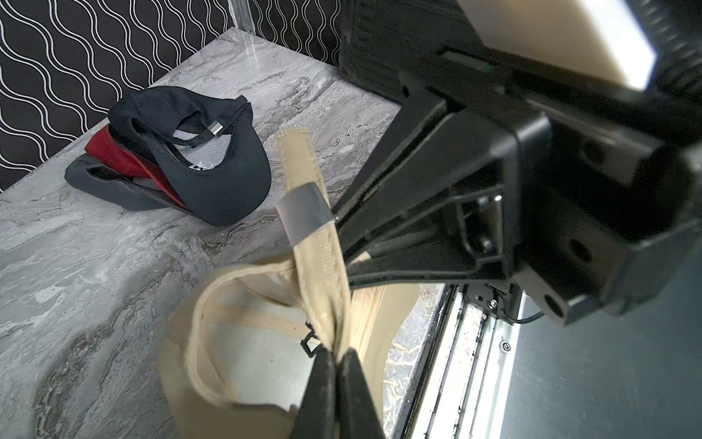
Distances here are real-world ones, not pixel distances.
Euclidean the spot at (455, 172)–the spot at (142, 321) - 17.2 inches
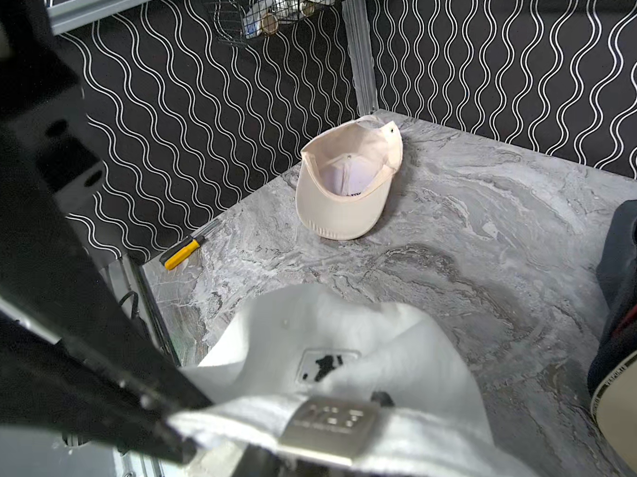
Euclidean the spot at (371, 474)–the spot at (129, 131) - 28.5 inches
